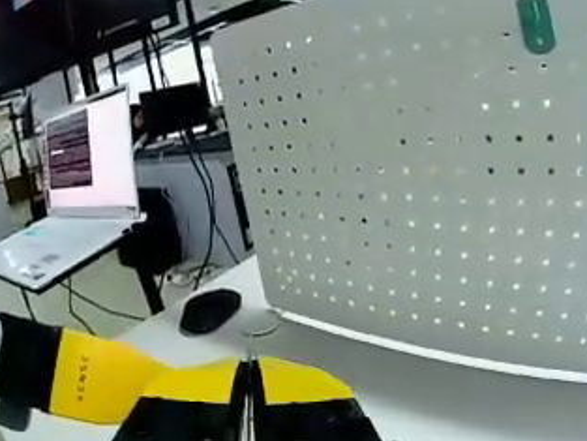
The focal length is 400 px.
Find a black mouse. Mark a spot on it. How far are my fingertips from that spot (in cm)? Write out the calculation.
Where the fingertips would meet: pixel (276, 333), depth ≈ 12.8 cm
Black mouse: pixel (209, 310), depth ≈ 53.7 cm
Forward = object depth - fingertip depth = 53.7 - 12.8 = 40.9 cm
Right of the fingertips ≈ -6.0 cm
Down from the fingertips ≈ 14.1 cm
Total distance = √(forward² + right² + down²) = √(40.9² + (-6.0)² + 14.1²) = 43.7 cm
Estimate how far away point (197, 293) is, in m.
0.614
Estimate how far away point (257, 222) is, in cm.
48.6
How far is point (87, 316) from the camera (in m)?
2.232
